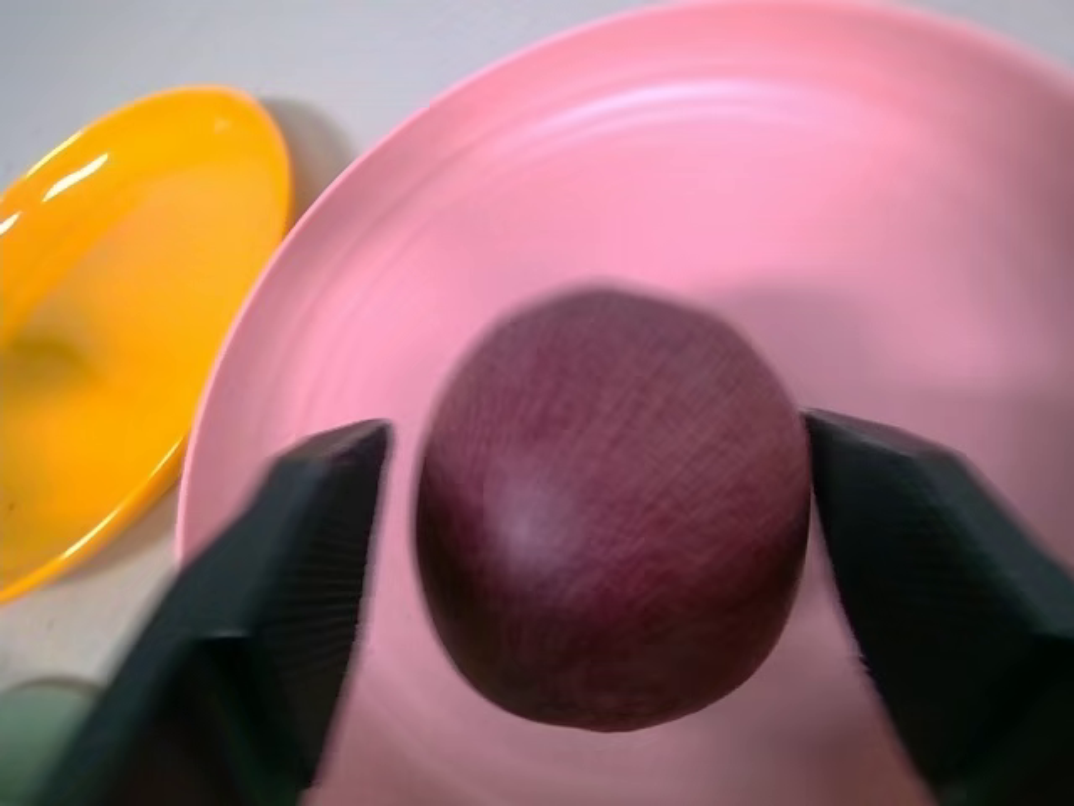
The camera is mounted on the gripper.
[request] How wide does the fruit at pixel (611, 531) measure?
A: 4.9 centimetres
B: 21.1 centimetres
C: 10.2 centimetres
[reply] A: 4.9 centimetres
[request] Tell me how far into the scene the fruit at pixel (611, 531) sits, measured from the camera.
A: 7.3 centimetres
B: 5.1 centimetres
[reply] A: 7.3 centimetres
